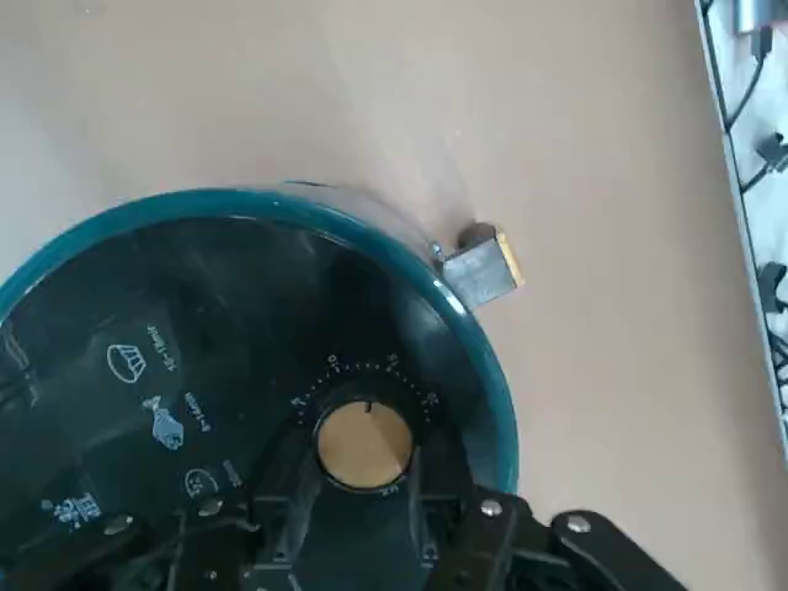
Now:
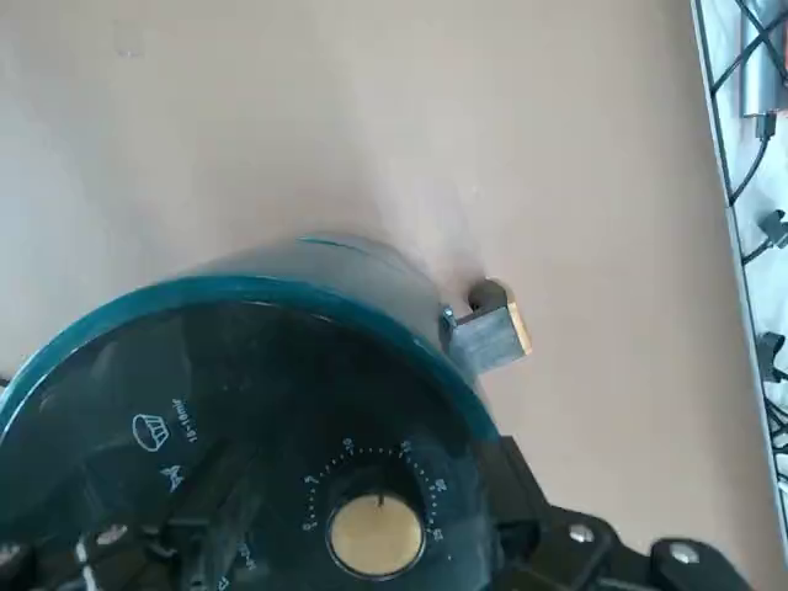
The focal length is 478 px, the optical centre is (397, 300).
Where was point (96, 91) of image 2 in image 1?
[61, 51]
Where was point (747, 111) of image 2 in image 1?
[742, 27]
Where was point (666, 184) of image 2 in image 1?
[659, 113]
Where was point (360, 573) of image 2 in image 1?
[348, 485]
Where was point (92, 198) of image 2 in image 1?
[69, 165]
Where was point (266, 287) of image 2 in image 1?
[235, 200]
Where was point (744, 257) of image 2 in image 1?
[742, 186]
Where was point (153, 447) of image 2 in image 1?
[131, 378]
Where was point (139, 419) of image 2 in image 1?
[114, 349]
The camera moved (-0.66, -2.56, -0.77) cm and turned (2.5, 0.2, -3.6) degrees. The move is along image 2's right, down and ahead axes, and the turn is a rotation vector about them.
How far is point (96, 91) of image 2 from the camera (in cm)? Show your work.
Same point in image 1: (61, 51)
Lens distortion: small
Corrected for the turn = (61, 51) rotated by (-2.5, -0.2, 3.6) degrees = (81, 56)
Disparity in y = 56 − 91 = -35 px
Pixels from centre = 56 − 300 = -244 px
Depth = (focal length × move down − pixels from centre × move ahead) / disparity = (478 × (-2.56) − (-244) × (-0.77)) / (-35) = (-1223.68 − 187.88) / (-35) = -1411.56 / (-35) = 40.3 cm
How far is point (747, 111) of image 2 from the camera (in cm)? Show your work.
Same point in image 1: (742, 27)
Lens distortion: small
Corrected for the turn = (742, 27) rotated by (-2.5, -0.2, 3.6) degrees = (747, 76)
Disparity in y = 76 − 111 = -35 px
Pixels from centre = 76 − 300 = -224 px
Depth = (focal length × move down − pixels from centre × move ahead) / disparity = (478 × (-2.56) − (-224) × (-0.77)) / (-35) = (-1223.68 − 172.48) / (-35) = -1396.16 / (-35) = 39.9 cm
